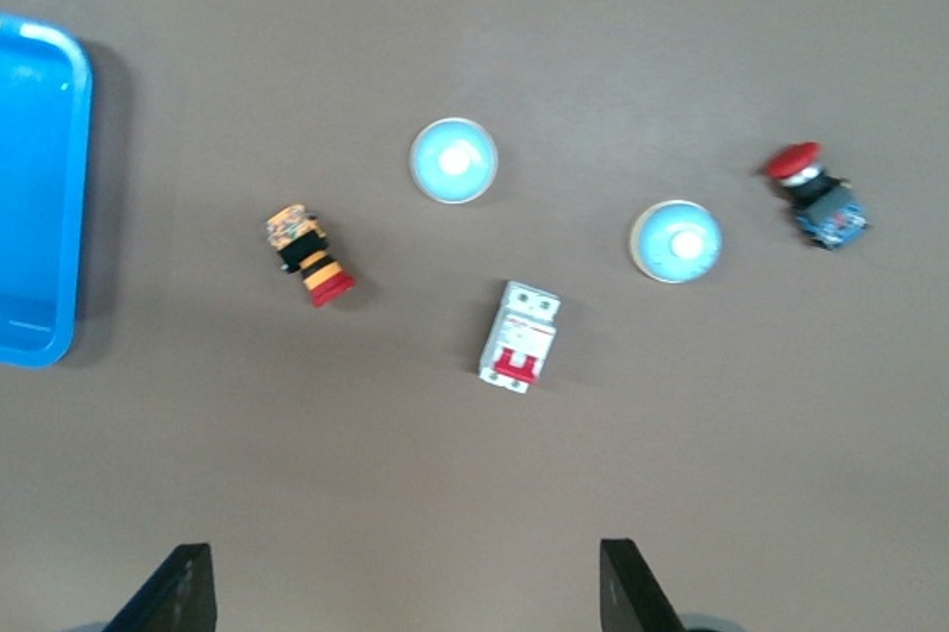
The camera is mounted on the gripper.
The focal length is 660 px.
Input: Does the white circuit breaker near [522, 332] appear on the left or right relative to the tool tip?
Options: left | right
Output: right
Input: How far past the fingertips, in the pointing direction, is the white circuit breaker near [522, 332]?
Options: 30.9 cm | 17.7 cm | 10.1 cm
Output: 30.9 cm
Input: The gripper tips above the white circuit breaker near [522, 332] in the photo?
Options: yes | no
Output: no
